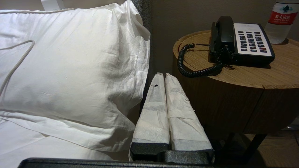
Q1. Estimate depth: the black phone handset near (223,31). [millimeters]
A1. 422 millimeters

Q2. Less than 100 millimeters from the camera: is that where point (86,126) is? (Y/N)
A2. N

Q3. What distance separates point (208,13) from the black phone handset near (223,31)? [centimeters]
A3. 33.2 centimeters

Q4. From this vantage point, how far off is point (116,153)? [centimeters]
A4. 31.4 centimeters

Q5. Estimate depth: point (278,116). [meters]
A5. 0.378 meters

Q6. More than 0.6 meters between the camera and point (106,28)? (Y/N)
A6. N

